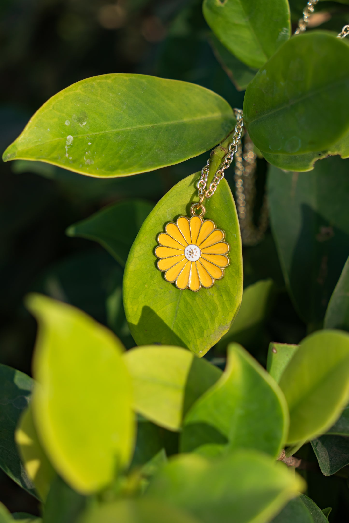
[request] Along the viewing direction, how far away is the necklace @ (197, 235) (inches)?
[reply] 7.6 inches.
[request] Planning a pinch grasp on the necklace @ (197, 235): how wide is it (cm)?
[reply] Somewhere near 2.1 centimetres.
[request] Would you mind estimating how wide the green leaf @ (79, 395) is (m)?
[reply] Looks like 0.021 metres.
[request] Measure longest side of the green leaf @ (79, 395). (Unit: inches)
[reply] Roughly 1.6 inches.
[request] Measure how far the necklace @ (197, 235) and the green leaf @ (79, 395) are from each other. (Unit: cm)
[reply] ~8.0 centimetres
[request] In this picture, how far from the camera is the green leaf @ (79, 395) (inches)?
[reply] I'd say 5.0 inches.
